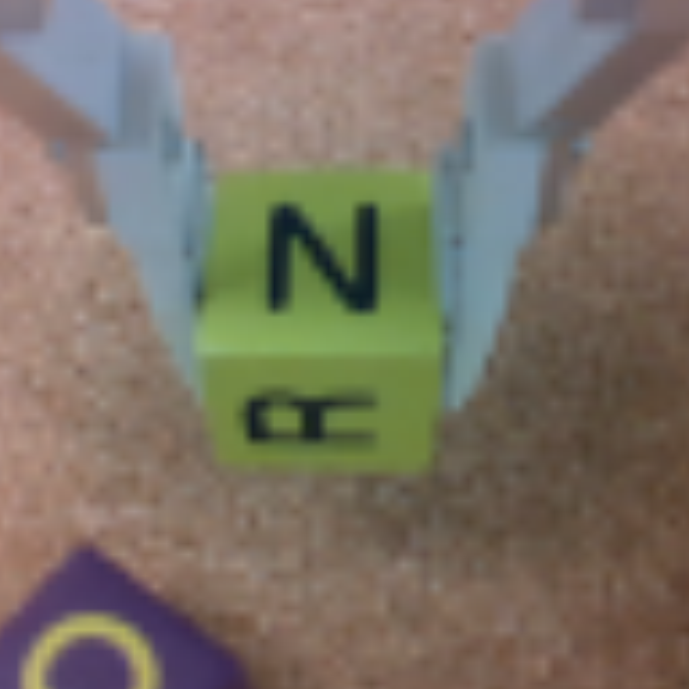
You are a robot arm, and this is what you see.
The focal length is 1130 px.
[request] Point column 554, row 629 is further than the yellow block at column 317, row 317 by how much (cm)?
[reply] 5 centimeters.
[request] Could you estimate how far the dark purple cube at column 91, row 683 is from the camera (cm)?
[reply] 18 centimeters.
[request] Which has more distance from the camera: point column 102, row 457 or point column 306, row 382?
[reply] Point column 102, row 457.
[request] whats closer to the camera point column 392, row 619 or point column 597, row 145
[reply] Point column 392, row 619.
[request] distance from camera to point column 468, row 532 (cm)?
[reply] 23 centimeters.
[request] Give the depth of point column 575, row 522 relative to the camera. Answer in cm.
[reply] 23 centimeters.
[request] how far apart the dark purple cube at column 91, row 683 and the yellow block at column 317, row 317
Answer in cm.
[reply] 7 centimeters.
